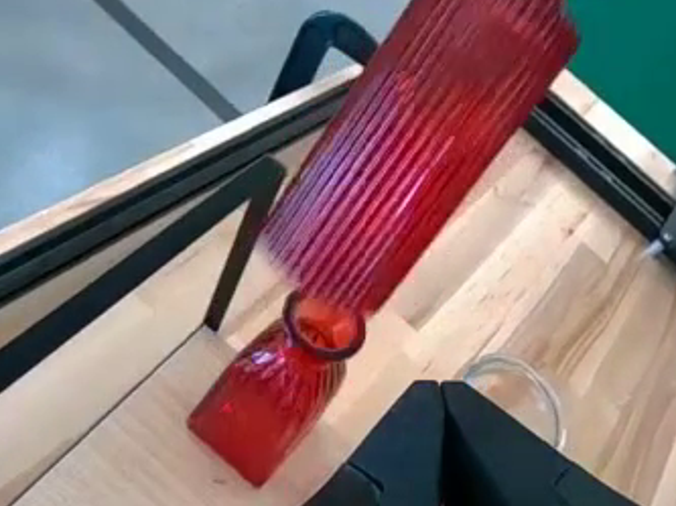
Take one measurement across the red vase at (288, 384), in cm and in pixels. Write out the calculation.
Real size ≈ 4.6 cm
Edges: (244, 347), (320, 412)
Size in pixels = sqrt((320 - 244)^2 + (412 - 347)^2) = 100 px
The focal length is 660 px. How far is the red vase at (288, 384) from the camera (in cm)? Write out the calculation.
Depth = focal length * real size / size in pixels = 660 * 4.6 / 100 = 30.4 cm
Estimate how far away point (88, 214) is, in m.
0.415
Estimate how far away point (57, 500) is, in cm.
29.5
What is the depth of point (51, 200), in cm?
140.4
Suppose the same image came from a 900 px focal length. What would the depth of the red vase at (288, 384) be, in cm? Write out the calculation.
Depth = focal length * real size / size in pixels = 900 * 4.6 / 100 = 41.4 cm
